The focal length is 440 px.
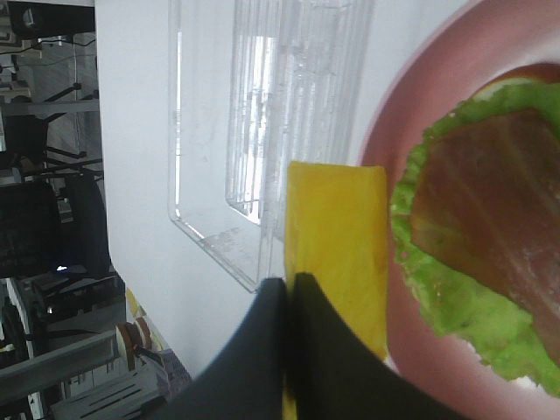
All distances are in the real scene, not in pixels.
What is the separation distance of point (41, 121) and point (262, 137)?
108.15 inches

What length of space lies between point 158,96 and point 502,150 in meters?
0.385

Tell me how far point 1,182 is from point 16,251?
14.89 inches

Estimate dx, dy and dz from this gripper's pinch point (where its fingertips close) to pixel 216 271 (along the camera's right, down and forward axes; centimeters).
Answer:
(-6.2, 4.4, 30.1)

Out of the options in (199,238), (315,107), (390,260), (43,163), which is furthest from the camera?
(43,163)

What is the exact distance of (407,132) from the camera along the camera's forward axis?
0.201 metres

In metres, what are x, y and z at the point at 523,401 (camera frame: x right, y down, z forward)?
(0.104, 0.088, 0.188)

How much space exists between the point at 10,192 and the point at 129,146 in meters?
1.802

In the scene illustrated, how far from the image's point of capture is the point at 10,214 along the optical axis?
6.734ft

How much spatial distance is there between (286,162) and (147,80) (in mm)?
261

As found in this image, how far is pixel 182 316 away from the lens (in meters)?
0.508

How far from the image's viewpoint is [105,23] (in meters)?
0.577

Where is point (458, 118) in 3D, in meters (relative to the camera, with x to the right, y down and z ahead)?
(0.071, -0.030, 0.174)

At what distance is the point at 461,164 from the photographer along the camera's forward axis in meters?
0.173

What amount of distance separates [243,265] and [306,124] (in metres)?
0.104

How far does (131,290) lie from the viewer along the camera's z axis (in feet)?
2.137

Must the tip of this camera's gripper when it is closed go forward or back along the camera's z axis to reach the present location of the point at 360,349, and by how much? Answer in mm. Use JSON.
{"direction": "back", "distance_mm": 39}

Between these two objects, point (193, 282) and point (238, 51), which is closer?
point (238, 51)

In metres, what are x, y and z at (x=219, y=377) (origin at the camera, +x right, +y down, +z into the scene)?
(-0.010, 0.030, 0.073)

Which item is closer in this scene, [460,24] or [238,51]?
[460,24]

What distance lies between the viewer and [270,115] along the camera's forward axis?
31.1cm

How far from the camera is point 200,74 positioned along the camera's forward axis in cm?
37.9

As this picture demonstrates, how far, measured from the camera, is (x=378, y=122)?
0.657ft

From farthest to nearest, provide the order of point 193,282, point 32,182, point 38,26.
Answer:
point 32,182, point 38,26, point 193,282

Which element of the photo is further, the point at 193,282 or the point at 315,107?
the point at 193,282

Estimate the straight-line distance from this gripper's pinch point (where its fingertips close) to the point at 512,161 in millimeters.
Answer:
100

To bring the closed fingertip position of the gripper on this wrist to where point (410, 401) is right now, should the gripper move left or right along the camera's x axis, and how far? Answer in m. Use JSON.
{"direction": "right", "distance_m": 0.019}
